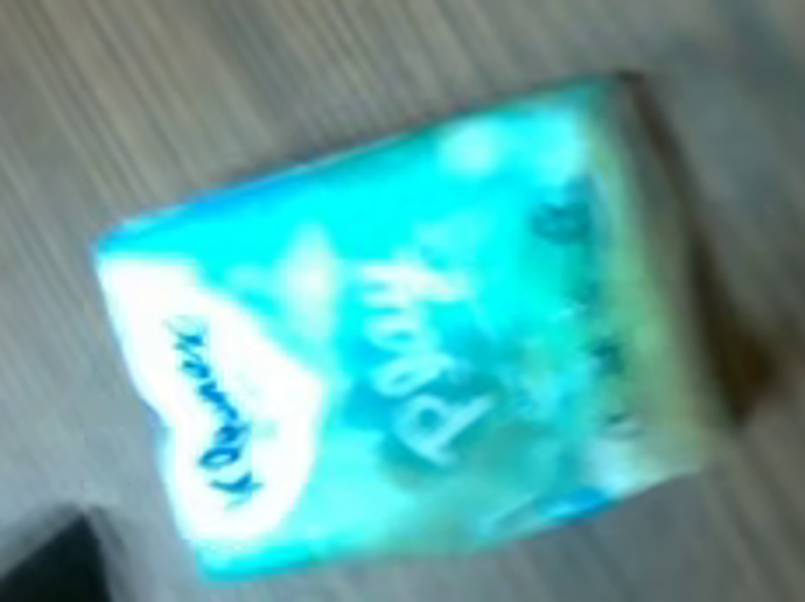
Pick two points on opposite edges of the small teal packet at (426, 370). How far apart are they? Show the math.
Real size ≈ 5.1 cm
Opposite edges: (358, 152), (480, 543)
Size in pixels = √((480 − 358)² + (543 − 152)²) = 410 px
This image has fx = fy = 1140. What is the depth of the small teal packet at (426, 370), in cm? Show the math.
Distance = focal length × real size ÷ size in pixels = 1140 × 5.1 ÷ 410 = 14.2 cm
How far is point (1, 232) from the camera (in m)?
0.192
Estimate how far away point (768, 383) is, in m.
0.154
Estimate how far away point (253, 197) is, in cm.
14.6
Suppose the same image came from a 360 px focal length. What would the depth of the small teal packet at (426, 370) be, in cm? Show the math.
Distance = focal length × real size ÷ size in pixels = 360 × 5.1 ÷ 410 = 4.5 cm
